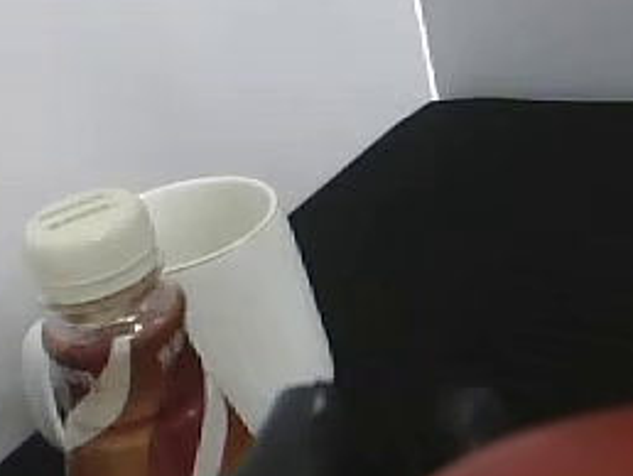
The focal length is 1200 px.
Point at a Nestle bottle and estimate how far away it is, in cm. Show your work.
Pixel: (150, 437)
Edges: (56, 404), (206, 379)
Size in pixels = sqrt((206 - 56)^2 + (404 - 379)^2) = 152 px
True size ≈ 3.9 cm
Distance = focal length * true size / size in pixels = 1200 * 3.9 / 152 = 30.8 cm
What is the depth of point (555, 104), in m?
0.769
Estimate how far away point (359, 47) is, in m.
0.754
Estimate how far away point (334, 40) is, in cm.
73.1
